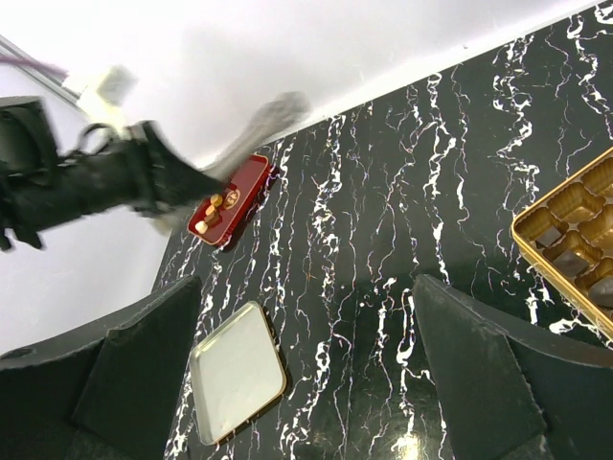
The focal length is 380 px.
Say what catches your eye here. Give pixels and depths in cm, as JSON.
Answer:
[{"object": "square silver lid", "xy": [238, 372], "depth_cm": 64.4}, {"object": "gold compartmented box", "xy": [575, 235], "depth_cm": 41.0}, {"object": "red tray", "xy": [241, 196], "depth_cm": 88.9}]

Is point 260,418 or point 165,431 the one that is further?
point 260,418

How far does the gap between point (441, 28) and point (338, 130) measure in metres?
0.264

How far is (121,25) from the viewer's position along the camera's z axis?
736 millimetres

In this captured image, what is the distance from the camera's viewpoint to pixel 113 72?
39.0 cm

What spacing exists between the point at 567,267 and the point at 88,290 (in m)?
0.930

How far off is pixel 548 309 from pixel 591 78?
1.123 feet

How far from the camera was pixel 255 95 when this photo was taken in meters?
0.845

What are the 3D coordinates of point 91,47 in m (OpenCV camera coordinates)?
(-0.467, -0.398, 0.790)

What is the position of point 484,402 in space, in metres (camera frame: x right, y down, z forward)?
(0.041, 0.040, 0.089)

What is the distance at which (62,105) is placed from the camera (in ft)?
2.932

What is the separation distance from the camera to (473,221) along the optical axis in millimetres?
523

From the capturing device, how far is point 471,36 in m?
0.667

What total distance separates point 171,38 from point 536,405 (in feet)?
2.827

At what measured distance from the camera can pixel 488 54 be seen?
2.134ft

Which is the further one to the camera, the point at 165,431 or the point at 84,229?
the point at 84,229

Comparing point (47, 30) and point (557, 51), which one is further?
point (47, 30)

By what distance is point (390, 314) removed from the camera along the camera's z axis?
530 millimetres
